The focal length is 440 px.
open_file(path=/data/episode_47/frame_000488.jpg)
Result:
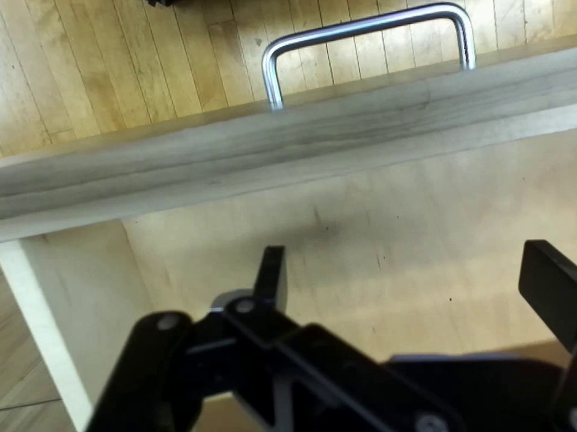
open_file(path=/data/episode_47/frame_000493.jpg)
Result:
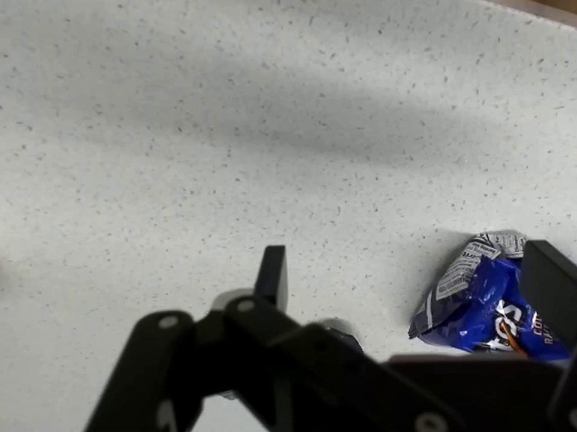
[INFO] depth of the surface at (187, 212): 11 inches
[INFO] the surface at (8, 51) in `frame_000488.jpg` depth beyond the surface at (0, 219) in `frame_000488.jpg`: 30 inches
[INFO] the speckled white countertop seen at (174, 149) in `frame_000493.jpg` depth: 10 inches
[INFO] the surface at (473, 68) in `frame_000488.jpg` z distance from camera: 6 inches
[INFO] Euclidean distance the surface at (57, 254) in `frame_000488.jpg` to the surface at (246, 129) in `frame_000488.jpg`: 5 inches
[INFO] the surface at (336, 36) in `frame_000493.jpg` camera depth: 8 inches
